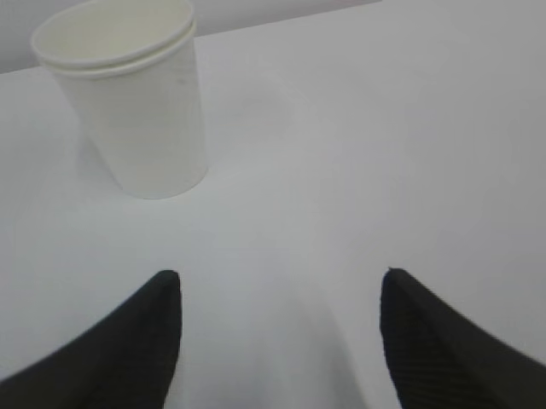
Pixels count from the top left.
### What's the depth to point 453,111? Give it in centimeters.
The camera is 26.7 centimeters from point 453,111.

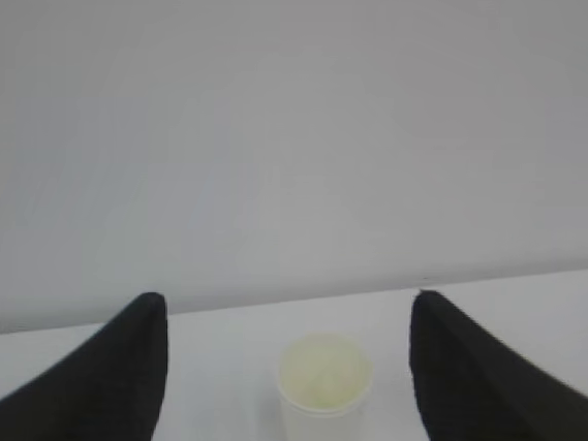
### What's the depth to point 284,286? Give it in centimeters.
The camera is 56.9 centimeters from point 284,286.

